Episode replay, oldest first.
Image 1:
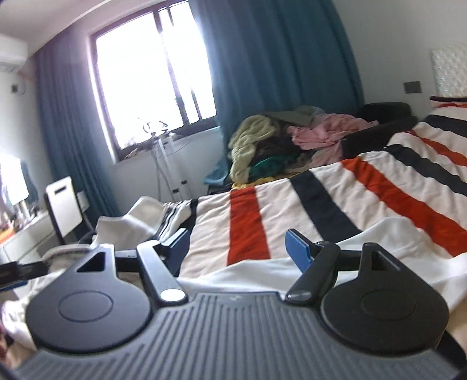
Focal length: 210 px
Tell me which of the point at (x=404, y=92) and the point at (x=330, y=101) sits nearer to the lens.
The point at (x=404, y=92).
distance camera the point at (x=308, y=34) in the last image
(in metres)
1.59 m.
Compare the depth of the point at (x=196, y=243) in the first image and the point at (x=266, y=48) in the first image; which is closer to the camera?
The point at (x=196, y=243) in the first image.
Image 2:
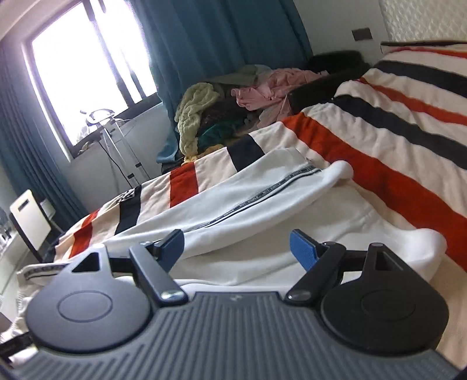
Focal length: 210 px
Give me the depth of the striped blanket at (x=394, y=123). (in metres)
0.49 m.
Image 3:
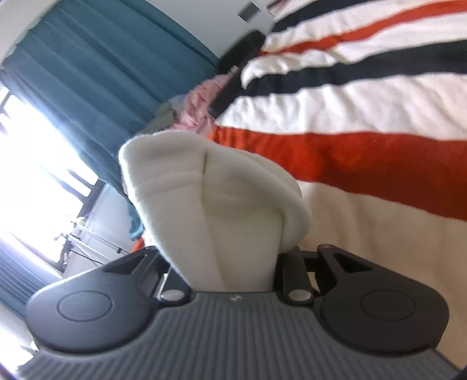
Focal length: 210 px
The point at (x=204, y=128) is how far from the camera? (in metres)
1.19 m.
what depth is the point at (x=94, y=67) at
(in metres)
1.29 m.
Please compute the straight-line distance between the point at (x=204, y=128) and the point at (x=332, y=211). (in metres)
1.05 m.
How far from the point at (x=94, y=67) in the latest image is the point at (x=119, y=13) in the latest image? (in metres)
0.59 m.
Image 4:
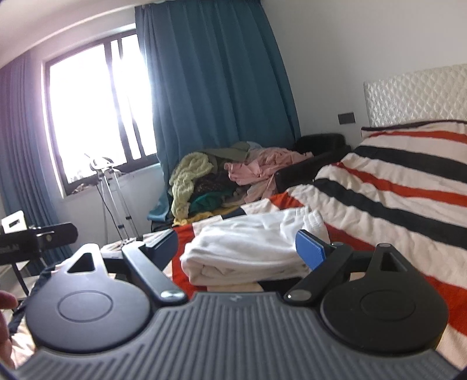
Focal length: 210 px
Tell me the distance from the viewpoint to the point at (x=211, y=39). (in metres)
1.77 m.
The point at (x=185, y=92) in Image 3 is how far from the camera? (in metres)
1.70 m.
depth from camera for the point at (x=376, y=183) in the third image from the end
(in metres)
0.36 m.
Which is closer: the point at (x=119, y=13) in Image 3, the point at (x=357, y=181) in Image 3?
The point at (x=357, y=181) in Image 3.
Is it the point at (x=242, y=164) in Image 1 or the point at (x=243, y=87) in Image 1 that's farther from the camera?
The point at (x=243, y=87) in Image 1.
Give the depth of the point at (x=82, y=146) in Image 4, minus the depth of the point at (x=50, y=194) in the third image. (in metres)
0.32 m.
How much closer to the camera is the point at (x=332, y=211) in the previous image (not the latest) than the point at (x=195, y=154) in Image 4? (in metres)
1.51 m.
